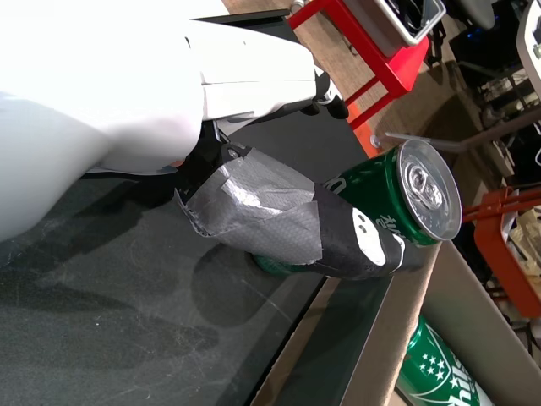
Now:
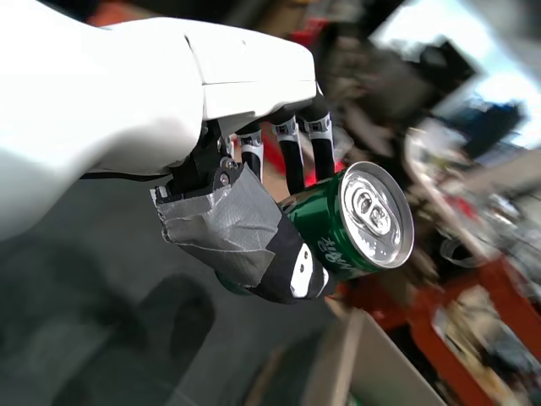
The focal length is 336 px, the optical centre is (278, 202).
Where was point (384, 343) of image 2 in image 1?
[461, 273]
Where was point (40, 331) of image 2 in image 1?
[138, 236]
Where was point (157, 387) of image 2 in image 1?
[238, 288]
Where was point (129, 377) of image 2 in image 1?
[214, 278]
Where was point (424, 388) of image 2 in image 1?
[495, 317]
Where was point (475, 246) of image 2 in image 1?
out of view
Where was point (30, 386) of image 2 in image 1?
[136, 281]
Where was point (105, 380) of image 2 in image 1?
[194, 279]
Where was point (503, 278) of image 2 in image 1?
out of view
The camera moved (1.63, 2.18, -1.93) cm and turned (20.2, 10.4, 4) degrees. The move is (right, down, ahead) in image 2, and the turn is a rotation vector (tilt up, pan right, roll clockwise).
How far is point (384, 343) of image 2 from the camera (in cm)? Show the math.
Match in image 1: (461, 273)
Lens distortion: small
Without the rotation = (461, 273) rotated by (-20.2, -10.4, -4) degrees = (416, 388)
Disparity in y = 388 - 343 = 45 px
Pixels from centre = 388 - 202 = 186 px
Depth = (focal length * move down - pixels from centre * move ahead) / disparity = (336 * 2.18 - 186 * (-1.93)) / 45 = (732.48 - (-358.98)) / 45 = 1091.46 / 45 = 24.3 cm
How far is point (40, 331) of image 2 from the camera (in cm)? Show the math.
Match in image 1: (138, 236)
Lens distortion: small
Without the rotation = (138, 236) rotated by (-20.2, -10.4, -4) degrees = (44, 393)
Disparity in y = 393 - 331 = 62 px
Pixels from centre = 393 - 202 = 191 px
Depth = (focal length * move down - pixels from centre * move ahead) / disparity = (336 * 2.18 - 191 * (-1.93)) / 62 = (732.48 - (-368.63)) / 62 = 1101.11 / 62 = 17.8 cm
